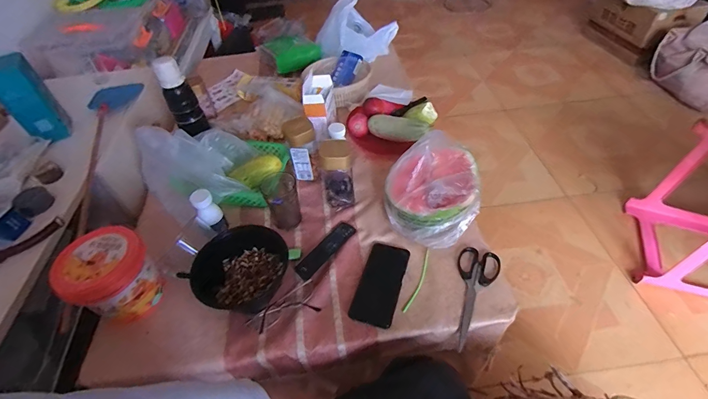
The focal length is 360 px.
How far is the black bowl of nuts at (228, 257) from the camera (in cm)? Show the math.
Edge pixels: (185, 275), (284, 275)
Real size across the view ~ 18.3 cm
Size in pixels = 284 - 185 = 99 px
Distance from the camera = focal length * real size / size in pixels = 360 * 18.3 / 99 = 66.5 cm
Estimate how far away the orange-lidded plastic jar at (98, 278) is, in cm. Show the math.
Edge pixels: (48, 277), (160, 277)
Real size across the view ~ 19.7 cm
Size in pixels = 160 - 48 = 112 px
Distance from the camera = focal length * real size / size in pixels = 360 * 19.7 / 112 = 63.3 cm
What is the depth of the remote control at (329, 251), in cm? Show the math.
Edge pixels: (298, 276), (350, 224)
Real size across the view ~ 14.6 cm
Size in pixels = sqrt((350 - 298)**2 + (276 - 224)**2) = 74 px
Distance from the camera = focal length * real size / size in pixels = 360 * 14.6 / 74 = 71.0 cm
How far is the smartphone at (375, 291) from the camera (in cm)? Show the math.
Edge pixels: (389, 245), (367, 324)
Real size across the view ~ 15.4 cm
Size in pixels = sqrt((389 - 367)**2 + (324 - 245)**2) = 82 px
Distance from the camera = focal length * real size / size in pixels = 360 * 15.4 / 82 = 67.6 cm
